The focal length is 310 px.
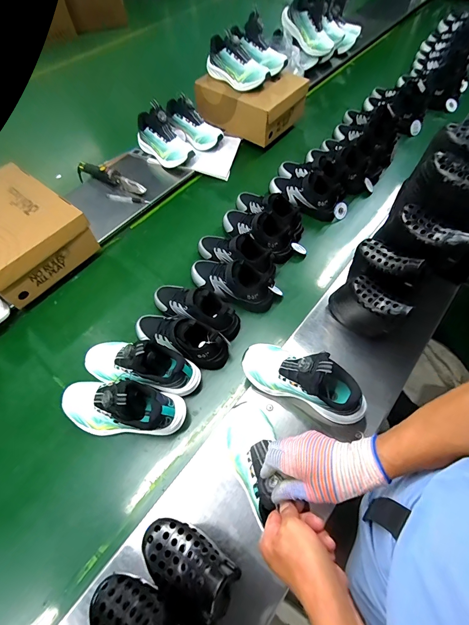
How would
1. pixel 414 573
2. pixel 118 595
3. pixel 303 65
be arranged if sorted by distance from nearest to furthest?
pixel 414 573 < pixel 118 595 < pixel 303 65

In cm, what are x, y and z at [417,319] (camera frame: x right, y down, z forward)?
(39.7, 1.6, 66.8)

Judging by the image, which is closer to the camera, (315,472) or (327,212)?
(315,472)

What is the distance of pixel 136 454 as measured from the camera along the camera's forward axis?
0.591m

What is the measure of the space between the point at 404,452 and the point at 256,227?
56.8cm

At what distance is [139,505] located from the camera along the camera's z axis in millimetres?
546

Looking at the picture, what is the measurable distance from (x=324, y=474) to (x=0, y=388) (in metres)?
0.709

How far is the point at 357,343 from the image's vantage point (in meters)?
0.660

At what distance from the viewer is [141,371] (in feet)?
1.883

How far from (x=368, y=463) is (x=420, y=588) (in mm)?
136

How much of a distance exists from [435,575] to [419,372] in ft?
3.577

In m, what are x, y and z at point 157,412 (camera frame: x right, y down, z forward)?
(-0.137, 0.176, 0.544)

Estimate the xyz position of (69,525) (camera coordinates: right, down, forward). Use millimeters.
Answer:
(-293, 378, 544)

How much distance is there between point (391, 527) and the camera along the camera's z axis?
345 mm

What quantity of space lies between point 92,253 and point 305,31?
3.788 feet

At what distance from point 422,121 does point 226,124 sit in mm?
679

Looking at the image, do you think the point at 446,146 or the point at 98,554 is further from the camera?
the point at 446,146

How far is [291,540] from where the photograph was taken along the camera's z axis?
35.4 centimetres

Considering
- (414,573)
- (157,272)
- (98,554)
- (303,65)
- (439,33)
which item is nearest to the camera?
(414,573)

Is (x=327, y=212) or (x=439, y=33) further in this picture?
(x=439, y=33)

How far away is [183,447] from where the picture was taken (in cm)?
59.2

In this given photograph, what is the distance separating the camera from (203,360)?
644 millimetres

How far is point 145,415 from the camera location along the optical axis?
1.941 ft
